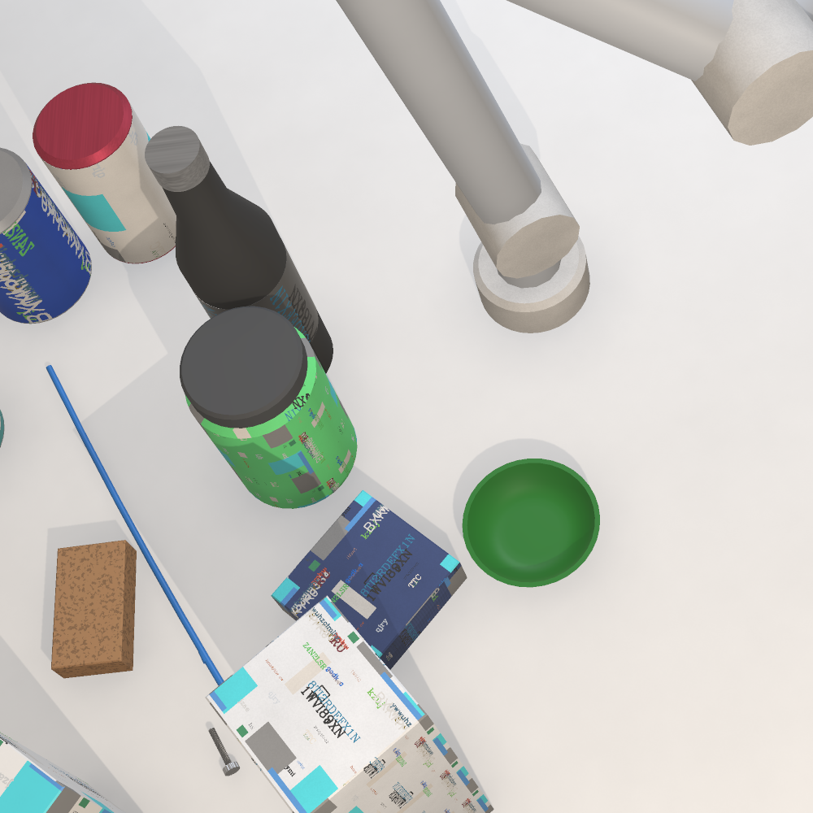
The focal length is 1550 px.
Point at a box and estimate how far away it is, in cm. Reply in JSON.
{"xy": [94, 610], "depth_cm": 93.1}
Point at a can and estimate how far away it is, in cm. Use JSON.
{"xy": [106, 171], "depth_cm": 96.7}
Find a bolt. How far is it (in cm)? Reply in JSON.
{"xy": [224, 755], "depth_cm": 89.0}
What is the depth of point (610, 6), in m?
0.64
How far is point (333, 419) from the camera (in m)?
0.91
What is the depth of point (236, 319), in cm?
87.2
